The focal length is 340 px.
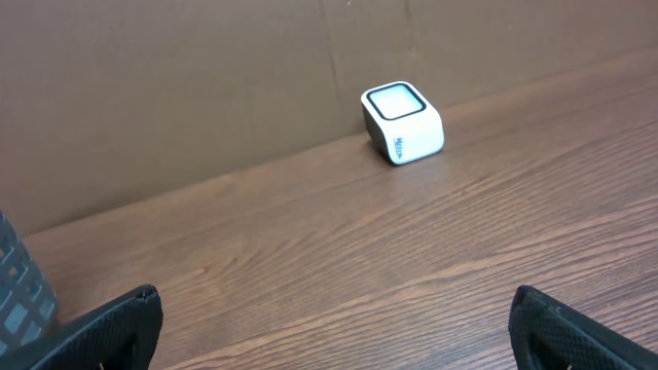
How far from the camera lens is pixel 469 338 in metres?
0.253

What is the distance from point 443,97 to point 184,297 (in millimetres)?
562

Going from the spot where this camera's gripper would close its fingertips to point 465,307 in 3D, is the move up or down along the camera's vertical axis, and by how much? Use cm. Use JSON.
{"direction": "down", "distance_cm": 6.7}

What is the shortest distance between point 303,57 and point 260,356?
0.464 m

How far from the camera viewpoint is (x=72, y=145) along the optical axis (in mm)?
562

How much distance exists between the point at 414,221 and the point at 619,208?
0.200 m

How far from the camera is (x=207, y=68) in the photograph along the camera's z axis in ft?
1.796

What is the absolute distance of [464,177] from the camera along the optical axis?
43.7 cm

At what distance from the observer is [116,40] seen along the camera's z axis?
506 mm

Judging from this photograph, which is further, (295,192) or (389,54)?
(389,54)

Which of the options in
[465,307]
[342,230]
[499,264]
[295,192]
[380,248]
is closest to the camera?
[465,307]

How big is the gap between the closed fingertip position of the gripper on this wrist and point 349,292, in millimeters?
234

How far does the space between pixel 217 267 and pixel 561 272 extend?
1.152ft

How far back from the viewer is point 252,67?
561mm

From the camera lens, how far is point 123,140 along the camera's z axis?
0.574 m

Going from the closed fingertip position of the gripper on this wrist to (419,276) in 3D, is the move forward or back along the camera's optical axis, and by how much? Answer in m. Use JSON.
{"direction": "forward", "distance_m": 0.219}

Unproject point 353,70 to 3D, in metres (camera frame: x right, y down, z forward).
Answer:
(0.040, -0.208, 0.595)

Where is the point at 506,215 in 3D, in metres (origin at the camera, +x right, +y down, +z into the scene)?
(0.190, 0.031, 0.359)

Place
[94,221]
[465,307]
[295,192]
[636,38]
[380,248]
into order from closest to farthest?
1. [465,307]
2. [380,248]
3. [295,192]
4. [94,221]
5. [636,38]

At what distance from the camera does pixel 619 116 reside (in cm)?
47.6

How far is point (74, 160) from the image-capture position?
57.4cm

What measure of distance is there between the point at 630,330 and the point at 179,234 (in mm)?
492

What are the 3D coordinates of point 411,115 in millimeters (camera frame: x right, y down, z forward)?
(118, -104, 487)

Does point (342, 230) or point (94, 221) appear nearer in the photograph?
point (342, 230)

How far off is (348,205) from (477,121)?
0.955 feet

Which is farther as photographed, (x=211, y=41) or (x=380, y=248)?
(x=211, y=41)

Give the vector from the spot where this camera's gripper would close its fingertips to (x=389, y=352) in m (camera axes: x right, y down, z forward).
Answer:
(0.047, 0.095, 0.164)
